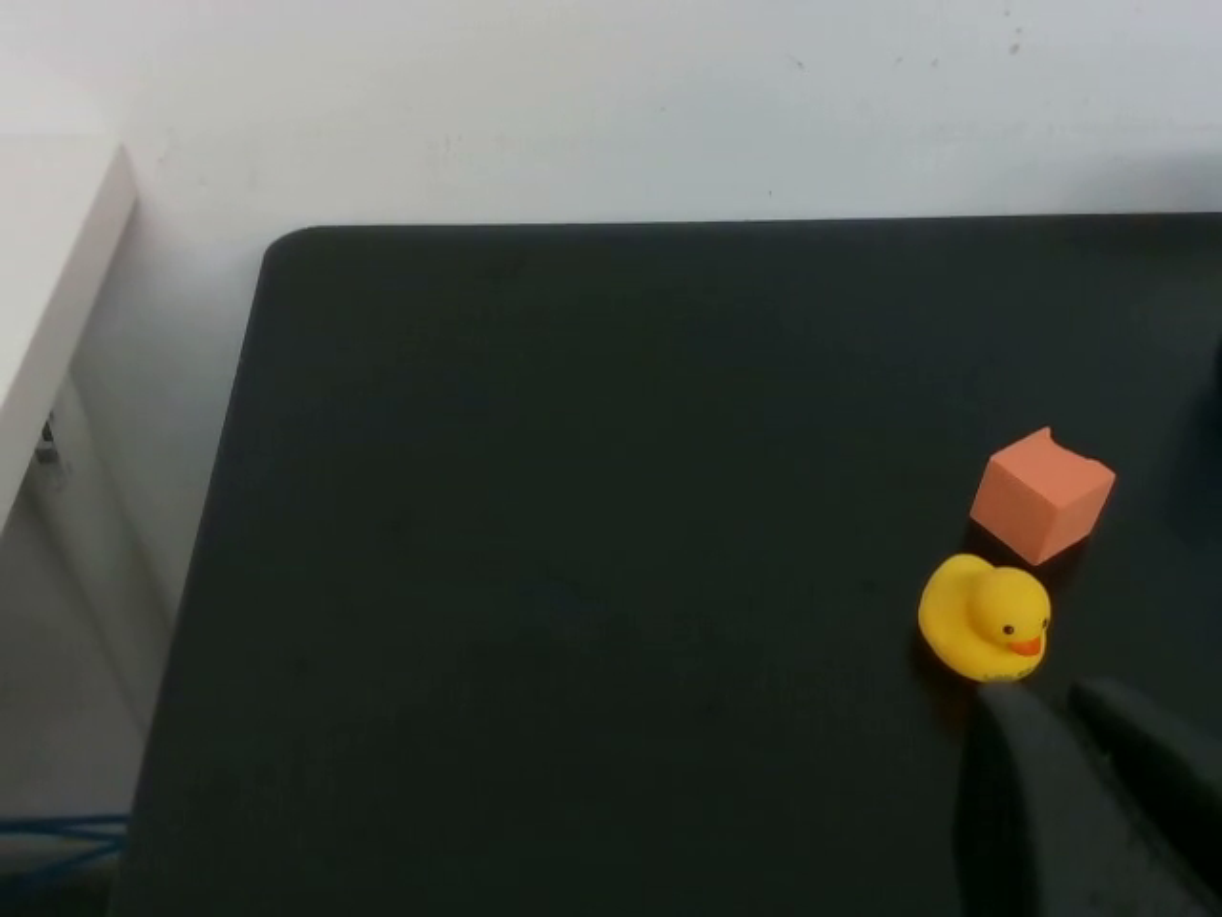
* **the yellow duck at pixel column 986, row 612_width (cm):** 5.1
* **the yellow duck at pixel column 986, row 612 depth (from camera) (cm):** 45.6
